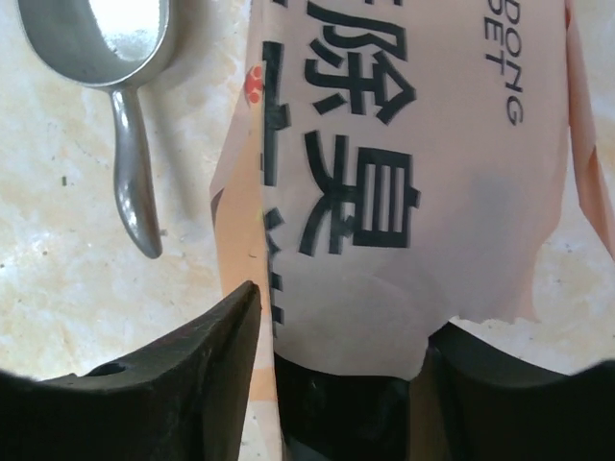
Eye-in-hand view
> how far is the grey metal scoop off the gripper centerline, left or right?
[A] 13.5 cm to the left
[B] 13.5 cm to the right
A
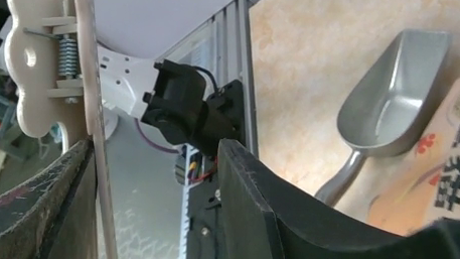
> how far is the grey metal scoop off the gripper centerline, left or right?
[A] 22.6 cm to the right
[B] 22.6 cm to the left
A
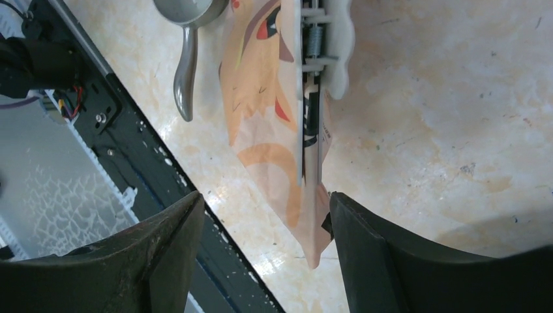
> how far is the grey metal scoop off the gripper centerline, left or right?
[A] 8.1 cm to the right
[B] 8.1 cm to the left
B
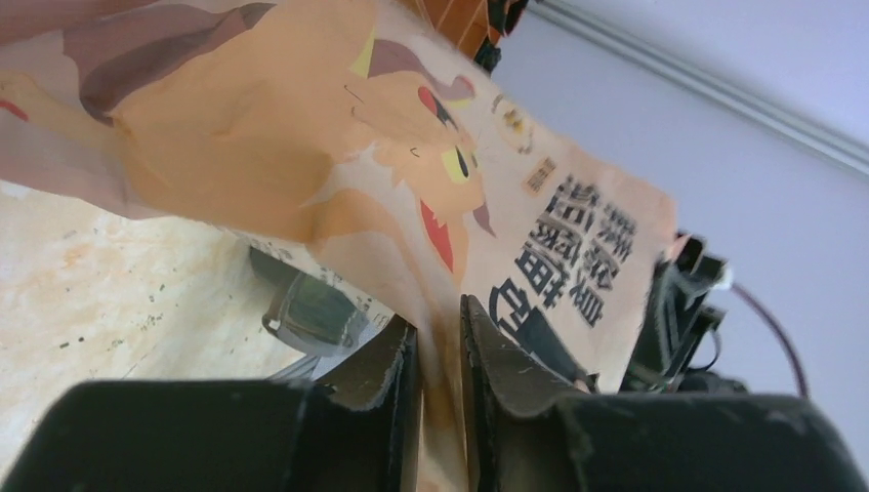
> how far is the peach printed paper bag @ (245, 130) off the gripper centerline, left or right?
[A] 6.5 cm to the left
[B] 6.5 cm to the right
A
